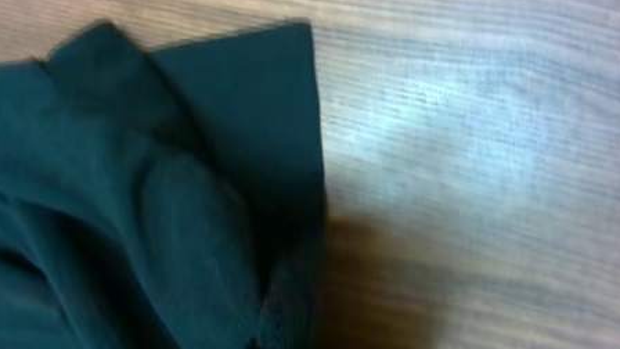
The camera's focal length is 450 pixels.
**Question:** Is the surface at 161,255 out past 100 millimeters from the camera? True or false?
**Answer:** true

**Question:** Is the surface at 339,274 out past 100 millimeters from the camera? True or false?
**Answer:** true

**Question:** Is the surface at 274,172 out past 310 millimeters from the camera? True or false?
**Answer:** false

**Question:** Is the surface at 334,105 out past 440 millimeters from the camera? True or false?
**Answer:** false

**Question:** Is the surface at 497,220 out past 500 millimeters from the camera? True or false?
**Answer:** false

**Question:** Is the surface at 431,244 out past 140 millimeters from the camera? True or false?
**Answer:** true

